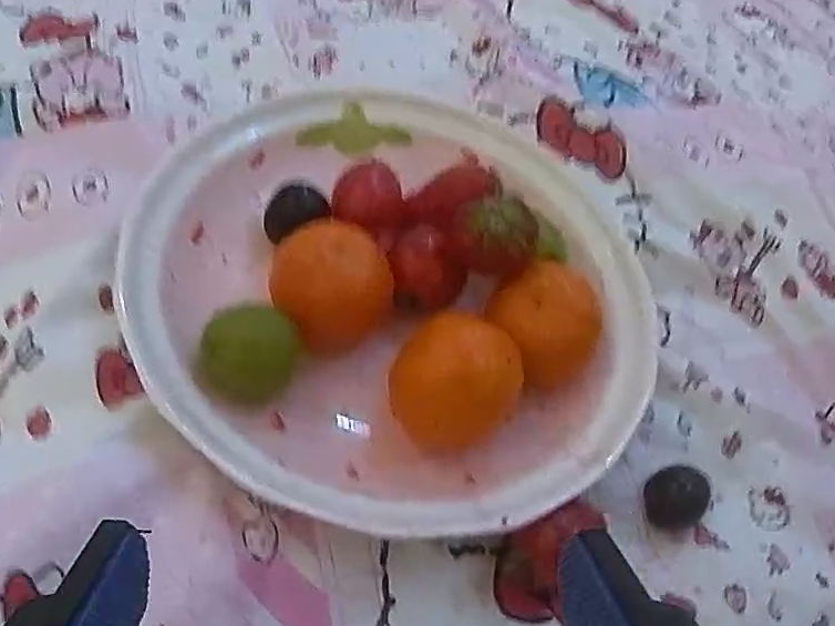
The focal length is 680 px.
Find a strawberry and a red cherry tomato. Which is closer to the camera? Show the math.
Strawberry: at (491, 234), depth ~ 23.1 cm
Red cherry tomato: at (368, 194), depth ~ 25.8 cm
Compare the depths: 23.1 < 25.8
Answer: strawberry
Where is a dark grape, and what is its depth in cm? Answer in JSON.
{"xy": [300, 204], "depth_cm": 24.9}
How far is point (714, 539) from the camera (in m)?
0.215
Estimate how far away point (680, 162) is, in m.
0.300
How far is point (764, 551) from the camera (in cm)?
21.1
